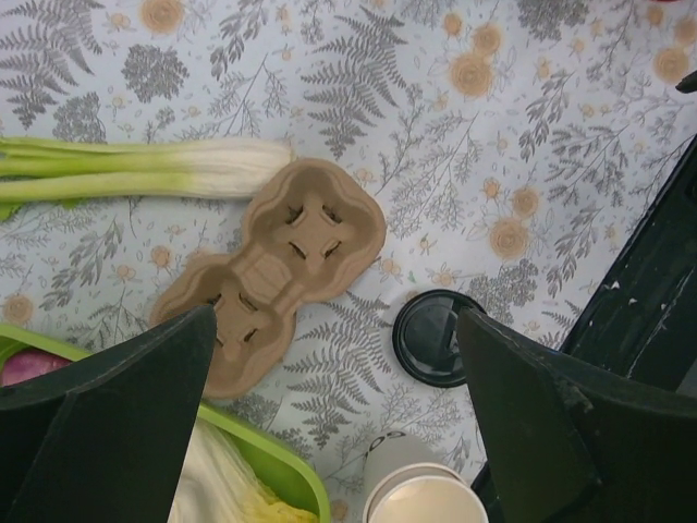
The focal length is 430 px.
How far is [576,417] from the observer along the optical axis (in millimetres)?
75

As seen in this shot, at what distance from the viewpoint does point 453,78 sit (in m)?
0.433

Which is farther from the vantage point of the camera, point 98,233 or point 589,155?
point 589,155

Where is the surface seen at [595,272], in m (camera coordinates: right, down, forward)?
(0.266, 0.008, 0.441)

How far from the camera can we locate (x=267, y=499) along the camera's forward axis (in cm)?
35.9

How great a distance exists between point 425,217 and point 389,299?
0.294ft

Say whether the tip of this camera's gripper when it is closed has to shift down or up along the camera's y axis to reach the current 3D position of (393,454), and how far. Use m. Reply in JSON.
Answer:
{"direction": "down", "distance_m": 0.138}

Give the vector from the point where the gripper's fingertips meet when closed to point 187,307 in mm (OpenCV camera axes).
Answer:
(-126, 17, 207)

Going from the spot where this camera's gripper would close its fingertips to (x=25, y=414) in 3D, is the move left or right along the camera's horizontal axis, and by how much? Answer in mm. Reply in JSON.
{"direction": "left", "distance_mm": 45}

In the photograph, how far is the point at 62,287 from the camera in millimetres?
405

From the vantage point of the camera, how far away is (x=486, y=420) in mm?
121

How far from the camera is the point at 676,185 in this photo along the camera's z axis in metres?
0.449

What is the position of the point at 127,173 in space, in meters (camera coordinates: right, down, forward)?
(-0.190, -0.082, 0.381)

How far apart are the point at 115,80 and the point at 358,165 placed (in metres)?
0.250

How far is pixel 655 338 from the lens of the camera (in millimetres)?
444

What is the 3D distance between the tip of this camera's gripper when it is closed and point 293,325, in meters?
0.209

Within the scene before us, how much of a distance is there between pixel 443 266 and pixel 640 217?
220 millimetres

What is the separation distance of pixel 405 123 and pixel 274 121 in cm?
13.1

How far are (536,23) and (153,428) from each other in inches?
20.14

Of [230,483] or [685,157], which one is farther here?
[685,157]

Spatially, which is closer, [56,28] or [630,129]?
[56,28]

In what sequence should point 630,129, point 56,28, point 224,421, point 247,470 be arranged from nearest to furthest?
point 224,421, point 247,470, point 56,28, point 630,129

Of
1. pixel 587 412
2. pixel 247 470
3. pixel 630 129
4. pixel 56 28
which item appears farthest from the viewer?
pixel 630 129

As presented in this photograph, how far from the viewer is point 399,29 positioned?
16.93 inches

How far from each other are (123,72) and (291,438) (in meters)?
0.393

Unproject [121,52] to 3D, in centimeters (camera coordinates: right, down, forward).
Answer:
(-21.3, -20.7, 41.1)

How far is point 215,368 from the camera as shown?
1.201 feet
